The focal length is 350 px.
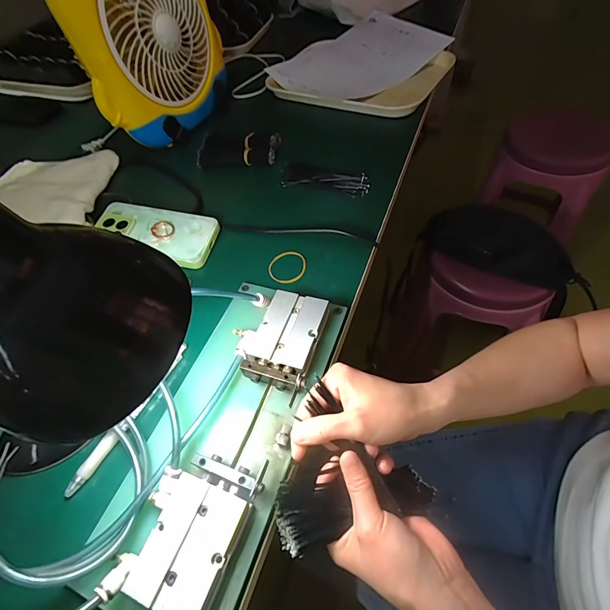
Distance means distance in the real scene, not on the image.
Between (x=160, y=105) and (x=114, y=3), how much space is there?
12.2cm

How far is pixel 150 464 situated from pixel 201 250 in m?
0.239

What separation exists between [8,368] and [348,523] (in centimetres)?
23.4

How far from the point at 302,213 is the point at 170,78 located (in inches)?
12.39

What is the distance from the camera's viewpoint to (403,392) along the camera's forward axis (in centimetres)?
27.2

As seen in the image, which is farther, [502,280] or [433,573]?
[502,280]

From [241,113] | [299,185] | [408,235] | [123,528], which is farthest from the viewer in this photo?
[408,235]

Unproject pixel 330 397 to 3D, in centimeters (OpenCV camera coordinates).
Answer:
(2.0, 7.4, 27.7)

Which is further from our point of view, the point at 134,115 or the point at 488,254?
the point at 488,254

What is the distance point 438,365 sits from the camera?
926 mm

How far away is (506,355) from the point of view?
1.035 ft

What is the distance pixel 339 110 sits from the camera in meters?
0.596

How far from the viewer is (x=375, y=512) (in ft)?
0.804

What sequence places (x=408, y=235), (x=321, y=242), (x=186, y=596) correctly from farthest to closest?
(x=408, y=235)
(x=321, y=242)
(x=186, y=596)

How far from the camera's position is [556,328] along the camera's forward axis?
337 mm

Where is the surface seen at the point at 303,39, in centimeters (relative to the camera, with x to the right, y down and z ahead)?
(-0.3, -66.3, 87.1)

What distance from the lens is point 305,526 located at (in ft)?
0.832

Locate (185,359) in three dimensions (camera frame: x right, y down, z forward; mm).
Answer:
(-119, 54, 346)

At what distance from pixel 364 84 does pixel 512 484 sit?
707 mm

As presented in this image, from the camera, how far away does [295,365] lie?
0.296 m

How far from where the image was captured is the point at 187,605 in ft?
0.699

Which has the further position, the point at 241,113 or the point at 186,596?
the point at 241,113
